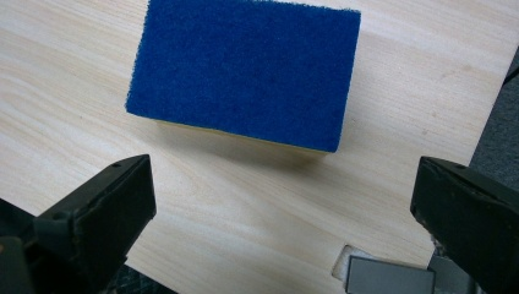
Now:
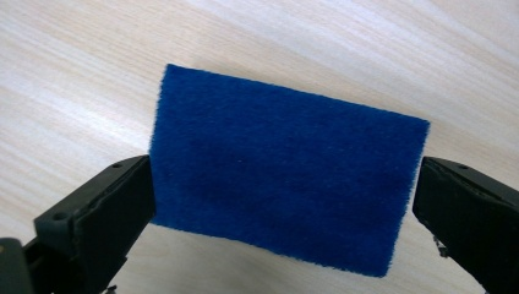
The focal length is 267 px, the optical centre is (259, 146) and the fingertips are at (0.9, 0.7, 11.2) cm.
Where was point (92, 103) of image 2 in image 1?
[101, 48]
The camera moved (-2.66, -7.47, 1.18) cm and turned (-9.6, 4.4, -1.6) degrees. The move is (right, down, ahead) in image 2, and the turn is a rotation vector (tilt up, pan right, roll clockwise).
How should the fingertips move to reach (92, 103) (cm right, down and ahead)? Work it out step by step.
Match in image 1: (101, 48)
Lens distortion: small
With the camera's turn undone = (101, 48) rotated by (9.6, -4.4, 1.6) degrees = (60, -19)
Disparity in y = -19 - 103 = -122 px
Pixels from centre = -19 - 146 = -165 px
Depth = (focal length × move down - pixels from centre × move ahead) / disparity = (267 × (-7.47) - (-165) × 1.18) / (-122) = (-1994.49 - (-194.7)) / (-122) = -1799.79 / (-122) = 14.8 cm
Right of the camera = (x - centre x) × depth / focal length = (92 - 259) × 14.8 / 267 = -9.3 cm
Down from the camera = (y - centre y) × depth / focal length = (103 - 146) × 14.8 / 267 = -2.4 cm
From the fingertips = (right, down, depth) - fingertips = (-9.3, -2.4, 14.8) - (0.9, 0.7, 11.2) = (-10.2, -3.1, 3.6) cm
Is that point where the fingertips would close? no
